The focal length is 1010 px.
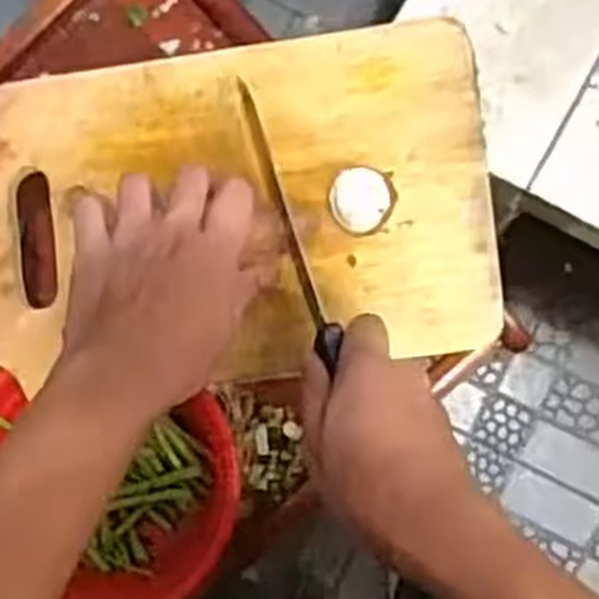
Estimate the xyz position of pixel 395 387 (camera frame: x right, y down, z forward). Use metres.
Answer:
(0.044, 0.041, 0.459)

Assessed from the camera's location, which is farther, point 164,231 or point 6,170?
point 6,170

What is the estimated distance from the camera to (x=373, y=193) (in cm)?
54.3

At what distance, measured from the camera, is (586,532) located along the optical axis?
1.292m

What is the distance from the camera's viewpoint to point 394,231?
1.823 feet

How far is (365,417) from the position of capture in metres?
0.451

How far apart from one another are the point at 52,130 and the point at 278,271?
0.506ft

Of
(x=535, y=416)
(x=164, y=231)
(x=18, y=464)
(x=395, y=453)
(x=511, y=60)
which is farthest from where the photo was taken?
(x=535, y=416)

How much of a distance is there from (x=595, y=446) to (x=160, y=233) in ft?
3.120

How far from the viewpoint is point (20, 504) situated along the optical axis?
1.226 feet

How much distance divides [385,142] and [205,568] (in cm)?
32.7

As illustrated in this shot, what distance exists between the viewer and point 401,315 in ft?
1.804

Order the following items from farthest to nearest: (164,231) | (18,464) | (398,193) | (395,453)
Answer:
1. (398,193)
2. (164,231)
3. (395,453)
4. (18,464)

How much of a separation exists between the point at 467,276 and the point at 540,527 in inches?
33.06

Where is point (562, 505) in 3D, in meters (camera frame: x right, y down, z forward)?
(0.340, 0.268, 1.300)

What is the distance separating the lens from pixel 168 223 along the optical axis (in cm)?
50.5

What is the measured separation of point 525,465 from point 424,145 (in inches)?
33.16

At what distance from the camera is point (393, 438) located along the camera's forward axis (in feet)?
1.449

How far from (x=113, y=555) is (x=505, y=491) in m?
0.694

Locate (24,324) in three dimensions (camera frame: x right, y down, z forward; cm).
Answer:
(-15.8, 1.5, 58.1)

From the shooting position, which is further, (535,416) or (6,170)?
(535,416)

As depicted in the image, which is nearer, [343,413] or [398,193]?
[343,413]

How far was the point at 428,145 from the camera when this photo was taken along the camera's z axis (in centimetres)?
56.2
